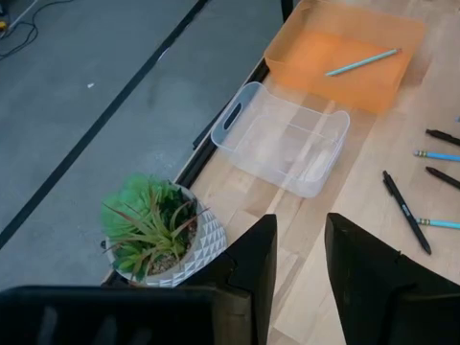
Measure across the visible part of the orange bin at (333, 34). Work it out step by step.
Actual size ≈ 26.0 cm
Edge pixels: (279, 31), (404, 69)
Apparent size = √((404 − 279)² + (69 − 31)²) = 131 px
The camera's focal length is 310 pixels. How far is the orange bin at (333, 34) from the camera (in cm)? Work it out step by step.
Distance = focal length × actual size ÷ apparent size = 310 × 26.0 ÷ 131 = 61.5 cm
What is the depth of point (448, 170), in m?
0.504
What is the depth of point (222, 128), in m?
0.528
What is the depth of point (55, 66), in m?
2.067
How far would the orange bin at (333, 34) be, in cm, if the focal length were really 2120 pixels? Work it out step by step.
Distance = focal length × actual size ÷ apparent size = 2120 × 26.0 ÷ 131 = 420.8 cm
